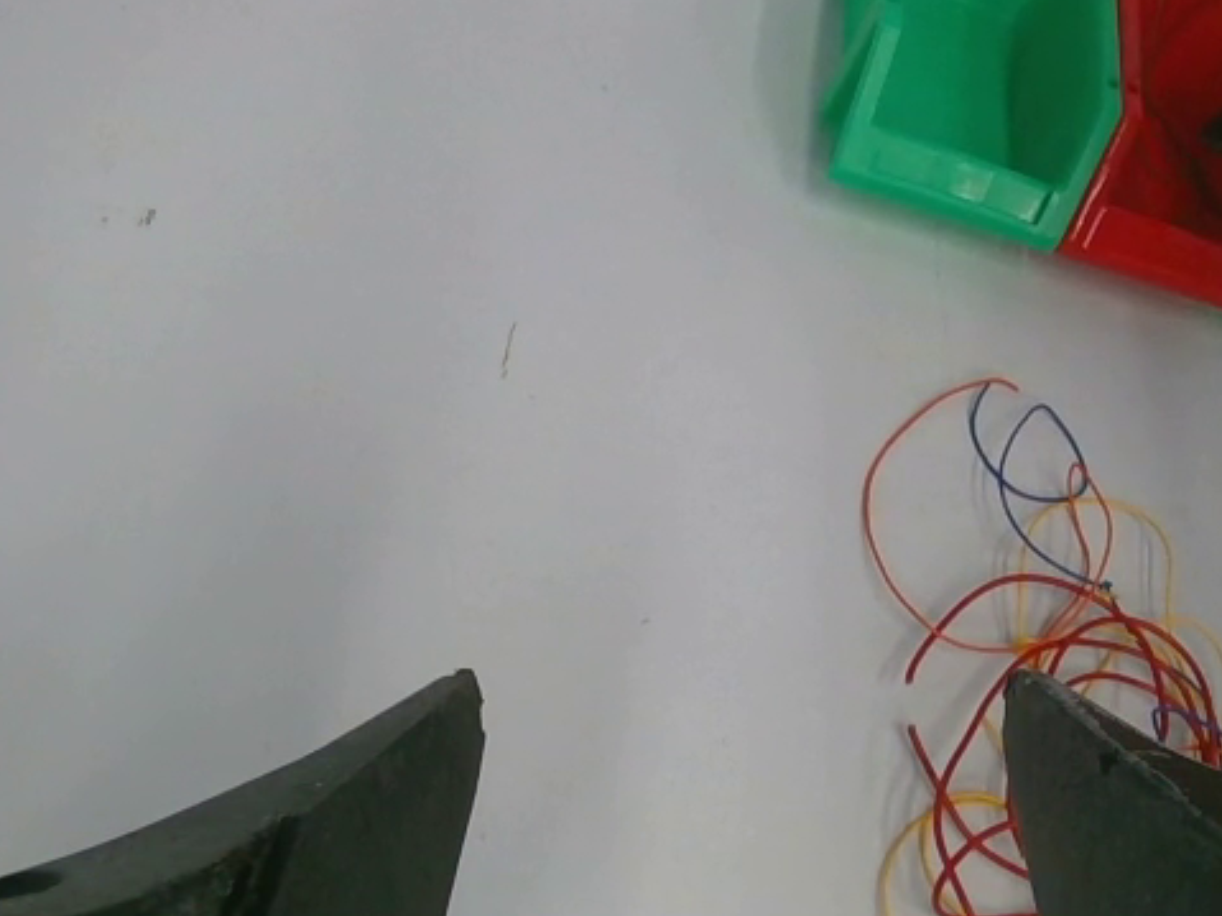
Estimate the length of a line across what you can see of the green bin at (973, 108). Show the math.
True size ≈ 13.6 cm
Opposite edges: (825, 102), (1121, 102)
Apparent size = 1121 - 825 = 296 px
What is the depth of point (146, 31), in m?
0.393
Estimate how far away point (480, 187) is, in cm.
42.3
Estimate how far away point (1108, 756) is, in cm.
10.7
